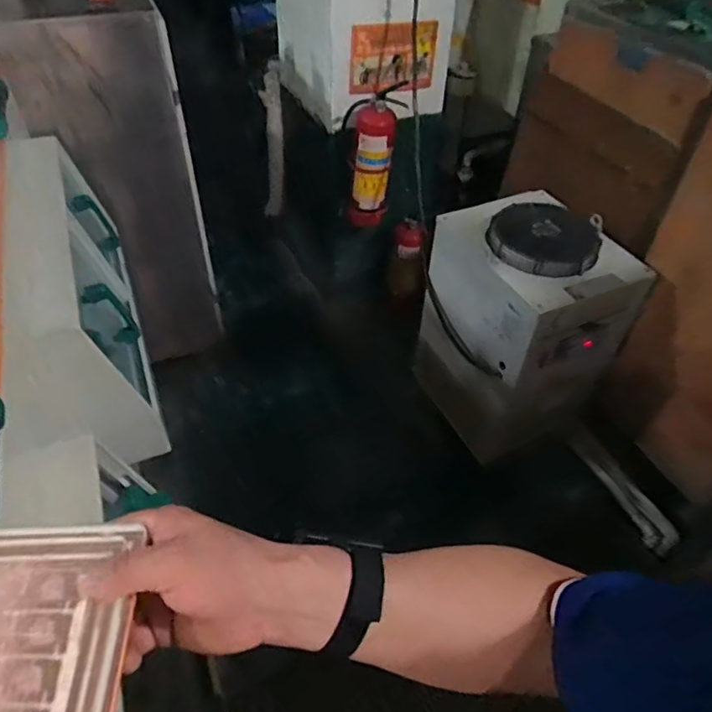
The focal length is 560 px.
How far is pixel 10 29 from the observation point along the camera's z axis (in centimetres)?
125.0

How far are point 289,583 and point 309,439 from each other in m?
2.125

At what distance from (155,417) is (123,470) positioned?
0.294m

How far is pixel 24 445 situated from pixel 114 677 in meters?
0.480

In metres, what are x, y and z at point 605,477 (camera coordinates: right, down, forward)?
(0.866, 0.423, 1.938)

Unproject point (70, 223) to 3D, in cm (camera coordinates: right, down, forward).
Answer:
(-58.1, -27.0, 114.3)

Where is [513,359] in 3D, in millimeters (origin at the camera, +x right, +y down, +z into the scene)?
(443, 9, 1569)

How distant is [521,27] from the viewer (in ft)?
6.070

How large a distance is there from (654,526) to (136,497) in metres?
1.644

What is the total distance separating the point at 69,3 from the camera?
2.038 meters

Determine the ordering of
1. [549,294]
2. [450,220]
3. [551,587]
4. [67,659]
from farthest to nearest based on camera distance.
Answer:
[450,220], [549,294], [551,587], [67,659]

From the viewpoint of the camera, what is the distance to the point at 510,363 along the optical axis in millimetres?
1598

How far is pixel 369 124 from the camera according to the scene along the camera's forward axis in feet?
6.048

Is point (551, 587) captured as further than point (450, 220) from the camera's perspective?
No

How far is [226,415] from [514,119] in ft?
5.164

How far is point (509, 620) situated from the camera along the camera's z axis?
39.6 centimetres

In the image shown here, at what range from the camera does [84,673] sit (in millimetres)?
317

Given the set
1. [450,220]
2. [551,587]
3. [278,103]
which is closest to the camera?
[551,587]

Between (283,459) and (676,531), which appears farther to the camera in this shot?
(283,459)

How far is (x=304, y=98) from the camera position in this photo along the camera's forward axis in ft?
6.836

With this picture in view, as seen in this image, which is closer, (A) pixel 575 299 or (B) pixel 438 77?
(A) pixel 575 299

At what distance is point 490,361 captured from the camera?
1.637 meters

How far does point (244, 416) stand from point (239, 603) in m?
1.920
